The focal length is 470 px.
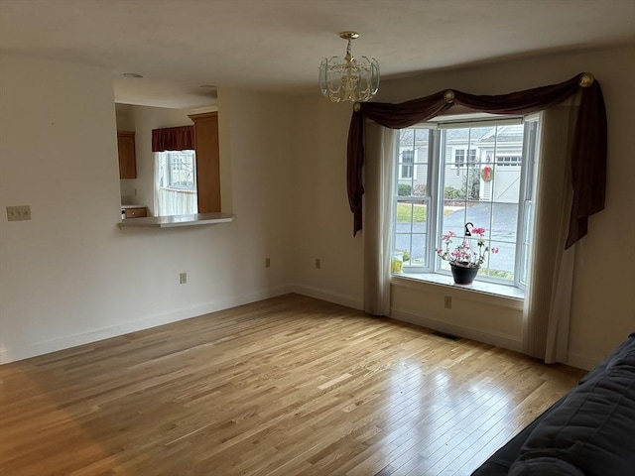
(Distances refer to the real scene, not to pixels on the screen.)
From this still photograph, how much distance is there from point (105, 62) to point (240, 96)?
4.90 feet

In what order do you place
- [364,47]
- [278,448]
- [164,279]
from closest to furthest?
1. [278,448]
2. [364,47]
3. [164,279]

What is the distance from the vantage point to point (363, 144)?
4570 millimetres

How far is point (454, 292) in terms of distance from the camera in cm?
423

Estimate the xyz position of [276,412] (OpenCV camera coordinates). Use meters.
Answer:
(-0.25, 1.06, 2.87)

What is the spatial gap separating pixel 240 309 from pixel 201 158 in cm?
185

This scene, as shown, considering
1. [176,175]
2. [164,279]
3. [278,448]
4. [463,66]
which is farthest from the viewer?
[176,175]

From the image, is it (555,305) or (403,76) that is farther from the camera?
(403,76)

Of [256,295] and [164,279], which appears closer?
[164,279]

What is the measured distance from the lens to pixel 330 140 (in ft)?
16.5

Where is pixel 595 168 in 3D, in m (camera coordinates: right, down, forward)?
(1.91, -0.48, 3.24)

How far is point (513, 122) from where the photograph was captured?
3.93 metres

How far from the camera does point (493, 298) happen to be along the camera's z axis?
3.96 m

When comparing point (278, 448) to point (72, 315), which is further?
point (72, 315)

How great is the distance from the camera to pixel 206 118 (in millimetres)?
5359

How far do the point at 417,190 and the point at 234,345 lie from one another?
7.43 ft

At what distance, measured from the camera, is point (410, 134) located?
4582 millimetres

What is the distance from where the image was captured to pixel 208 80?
442 cm

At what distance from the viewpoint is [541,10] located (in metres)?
2.41

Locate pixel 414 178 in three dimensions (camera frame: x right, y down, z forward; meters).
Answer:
(0.95, -0.58, 4.63)

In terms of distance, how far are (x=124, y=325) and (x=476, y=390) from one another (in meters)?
3.00

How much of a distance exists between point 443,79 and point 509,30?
51.6 inches

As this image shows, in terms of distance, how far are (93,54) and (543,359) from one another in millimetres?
4049
